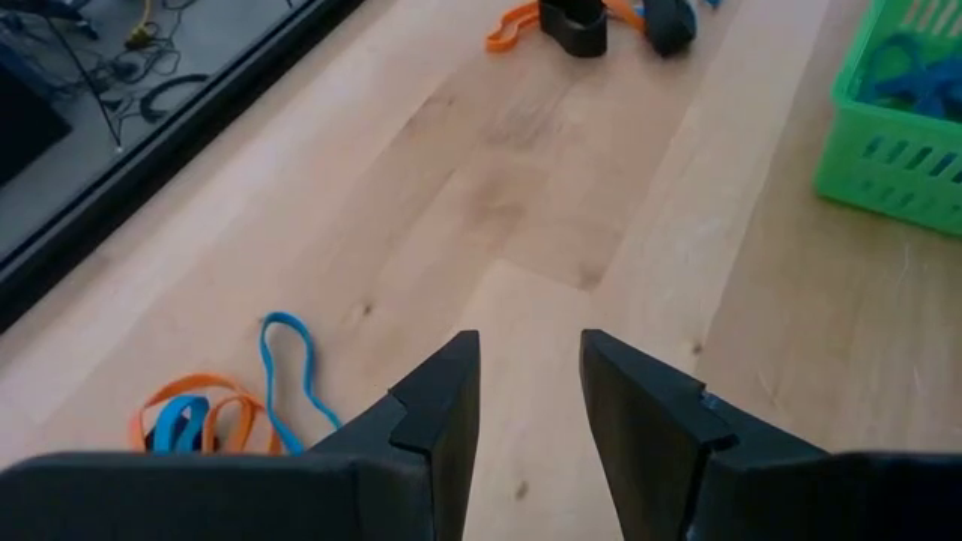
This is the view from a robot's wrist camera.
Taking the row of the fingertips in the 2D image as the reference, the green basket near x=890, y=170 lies above it.
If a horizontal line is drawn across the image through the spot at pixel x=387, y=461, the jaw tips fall above it.
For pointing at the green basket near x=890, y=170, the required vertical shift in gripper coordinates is up.
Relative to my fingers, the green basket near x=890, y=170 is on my right.
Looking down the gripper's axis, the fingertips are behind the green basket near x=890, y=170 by 8.8 cm.
